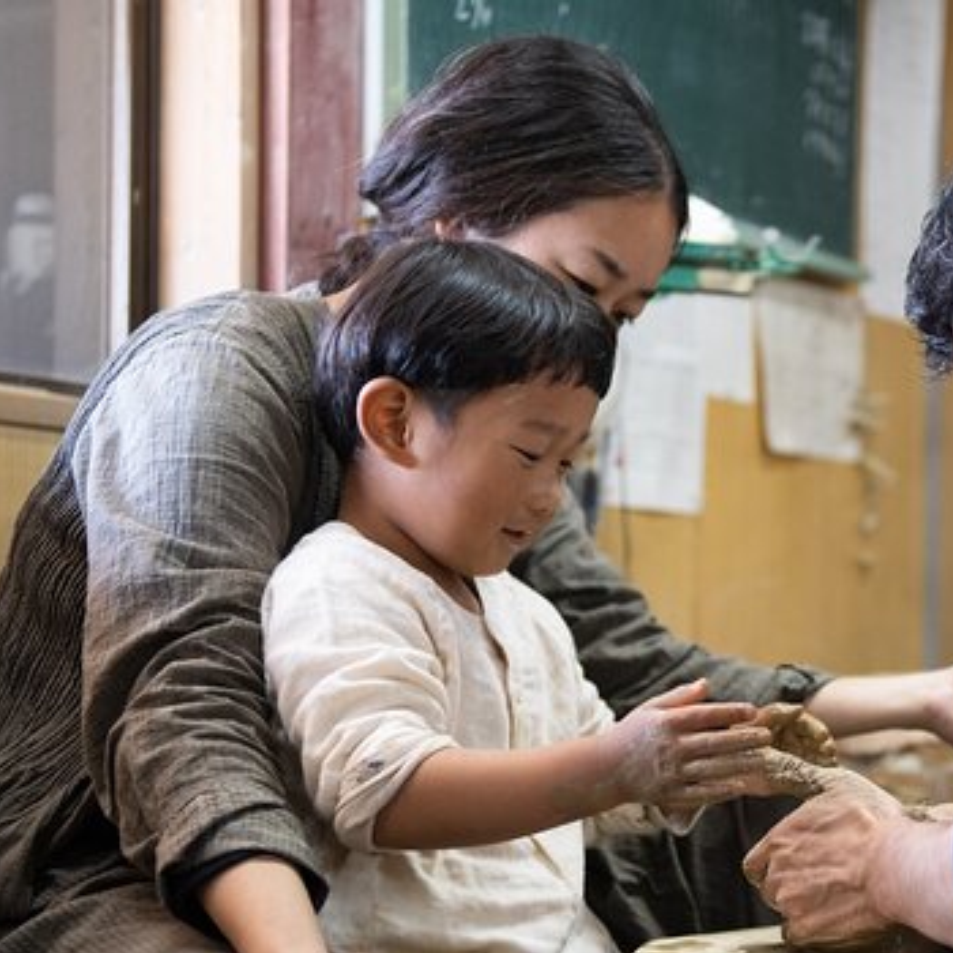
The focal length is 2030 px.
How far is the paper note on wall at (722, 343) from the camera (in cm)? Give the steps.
Opposite edges: (724, 295), (729, 402)
Physical size: about 21.7 cm
Size in the image = sqrt((729 - 724)^2 + (402 - 295)^2) = 107 px
Depth = focal length * physical size / size in the image = 2030 * 21.7 / 107 = 411.7 cm
